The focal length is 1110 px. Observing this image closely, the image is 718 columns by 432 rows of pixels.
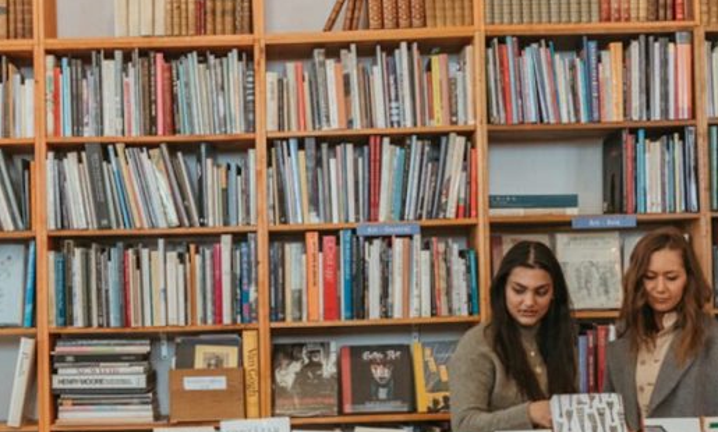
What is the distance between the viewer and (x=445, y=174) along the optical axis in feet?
14.6

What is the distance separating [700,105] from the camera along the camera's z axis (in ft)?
14.7

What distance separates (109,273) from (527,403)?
1964 mm

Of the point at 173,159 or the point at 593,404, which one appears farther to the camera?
the point at 173,159

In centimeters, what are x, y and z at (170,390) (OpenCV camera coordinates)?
(-74, 69, 433)

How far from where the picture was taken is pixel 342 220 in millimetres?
4447

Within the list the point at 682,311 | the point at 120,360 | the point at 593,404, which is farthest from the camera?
the point at 120,360

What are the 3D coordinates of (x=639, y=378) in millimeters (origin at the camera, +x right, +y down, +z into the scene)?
(798, 464, 3190)

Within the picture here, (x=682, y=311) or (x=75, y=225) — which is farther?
(x=75, y=225)

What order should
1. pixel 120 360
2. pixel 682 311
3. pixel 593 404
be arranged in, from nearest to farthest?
pixel 593 404 < pixel 682 311 < pixel 120 360

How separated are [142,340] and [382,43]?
1546 mm

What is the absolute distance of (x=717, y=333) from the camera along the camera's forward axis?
310 cm

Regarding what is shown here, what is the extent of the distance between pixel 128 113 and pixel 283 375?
1.23 meters

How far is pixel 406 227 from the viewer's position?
4414 millimetres

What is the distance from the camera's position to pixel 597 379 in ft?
14.6

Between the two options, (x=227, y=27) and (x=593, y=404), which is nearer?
(x=593, y=404)

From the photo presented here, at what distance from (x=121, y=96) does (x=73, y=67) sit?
0.23 m

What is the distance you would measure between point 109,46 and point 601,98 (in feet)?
6.53

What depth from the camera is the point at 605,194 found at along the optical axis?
4.72 meters

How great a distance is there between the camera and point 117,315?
4407 millimetres

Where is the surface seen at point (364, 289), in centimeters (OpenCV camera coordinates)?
(2, 29, 445)

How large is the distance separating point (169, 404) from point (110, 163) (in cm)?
101

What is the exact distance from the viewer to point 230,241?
4.45m
